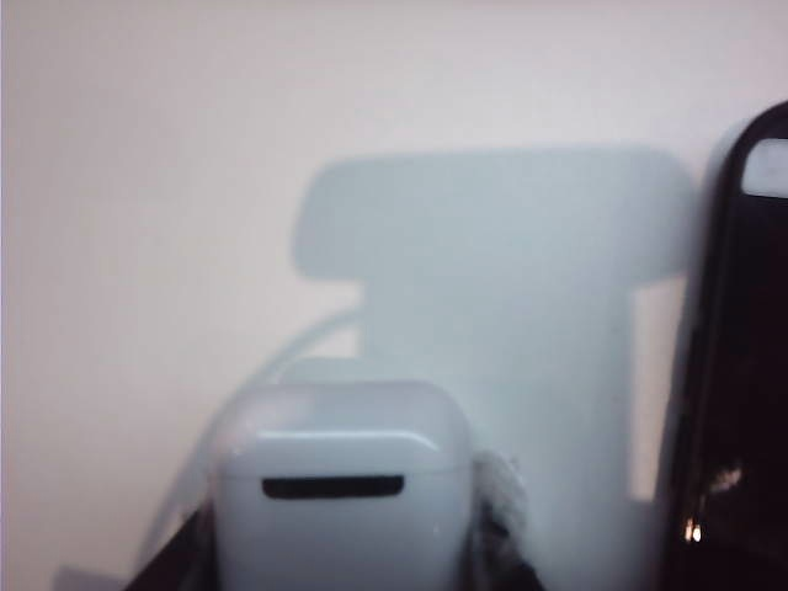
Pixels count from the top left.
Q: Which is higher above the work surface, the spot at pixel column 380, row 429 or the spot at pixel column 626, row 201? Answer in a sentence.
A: It's the spot at pixel column 380, row 429.
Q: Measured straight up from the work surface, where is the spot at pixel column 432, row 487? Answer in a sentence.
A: It's 2.5 cm up.
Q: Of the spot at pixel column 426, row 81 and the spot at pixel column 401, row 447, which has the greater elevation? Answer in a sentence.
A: The spot at pixel column 401, row 447 is higher.
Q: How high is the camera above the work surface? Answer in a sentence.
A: It's 11.2 cm up.
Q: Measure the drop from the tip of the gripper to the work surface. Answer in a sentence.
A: The tips are 1.8 cm up.
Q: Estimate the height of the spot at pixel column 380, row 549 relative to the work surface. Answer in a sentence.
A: It's 2.6 cm up.
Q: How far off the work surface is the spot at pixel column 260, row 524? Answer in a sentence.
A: It's 3.2 cm up.
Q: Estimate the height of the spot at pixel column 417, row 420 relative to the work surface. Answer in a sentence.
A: It's 2.2 cm up.
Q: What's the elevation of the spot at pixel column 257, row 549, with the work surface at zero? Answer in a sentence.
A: It's 3.2 cm up.
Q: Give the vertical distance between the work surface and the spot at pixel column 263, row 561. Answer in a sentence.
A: It's 3.1 cm up.
